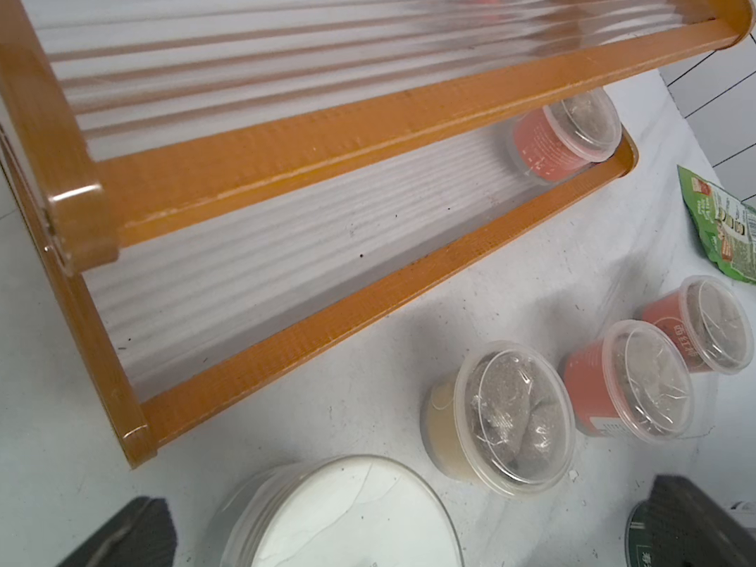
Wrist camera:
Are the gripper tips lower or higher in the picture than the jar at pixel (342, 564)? higher
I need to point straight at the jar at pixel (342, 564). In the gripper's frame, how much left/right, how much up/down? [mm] 13 millimeters left and 76 millimeters down
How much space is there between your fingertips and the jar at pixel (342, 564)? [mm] 85 millimeters
